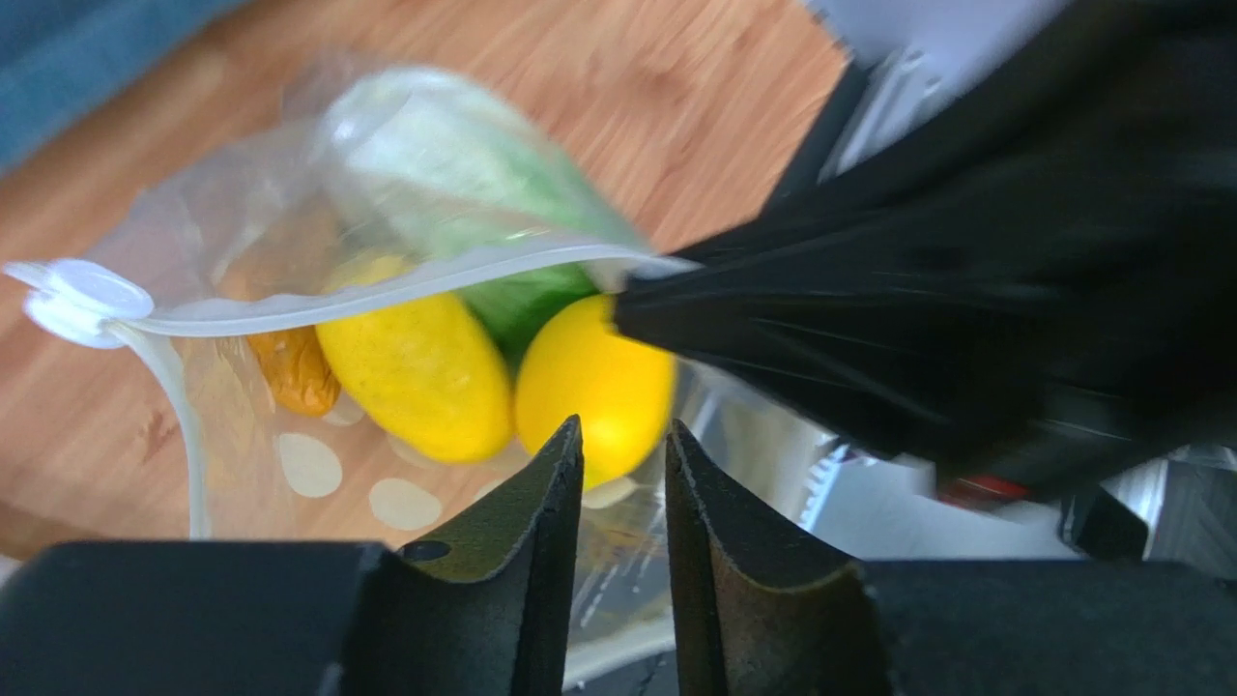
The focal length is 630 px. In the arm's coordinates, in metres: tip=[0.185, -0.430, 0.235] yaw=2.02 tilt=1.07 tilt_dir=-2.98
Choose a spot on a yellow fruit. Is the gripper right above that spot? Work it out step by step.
Yellow fruit: at (599, 375)
Where the gripper would land: (483, 432)
Offset right in the picture ≈ 0.035 m
Offset up in the picture ≈ 0.023 m
Picture right, in the arm's axes = (cos(yaw), sin(yaw)) = (cos(2.02), sin(2.02)) = (-0.434, 0.901)
Picture up, in the arm's axes = (-sin(yaw), cos(yaw)) = (-0.901, -0.434)
Move = offset right × picture right + offset up × picture up = 0.035 × (-0.434, 0.901) + 0.023 × (-0.901, -0.434) = (-0.036, 0.022) m
Goal = tip + move = (0.185, -0.430) + (-0.036, 0.022) = (0.149, -0.408) m
Distance to move = √((-0.036)² + 0.022²) = 0.042 m
Lined up (within 0.02 m)? 0.042 ≥ 0.02, so no
